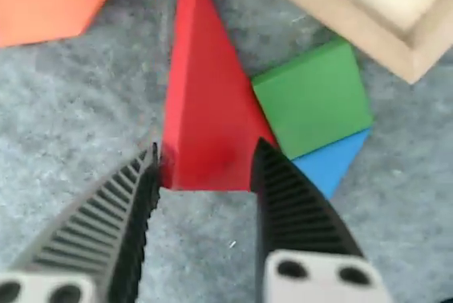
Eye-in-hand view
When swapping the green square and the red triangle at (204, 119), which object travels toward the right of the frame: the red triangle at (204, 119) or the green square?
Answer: The red triangle
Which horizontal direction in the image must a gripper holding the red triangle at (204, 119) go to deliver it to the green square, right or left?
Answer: Right
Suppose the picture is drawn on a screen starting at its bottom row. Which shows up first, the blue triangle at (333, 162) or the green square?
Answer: The blue triangle
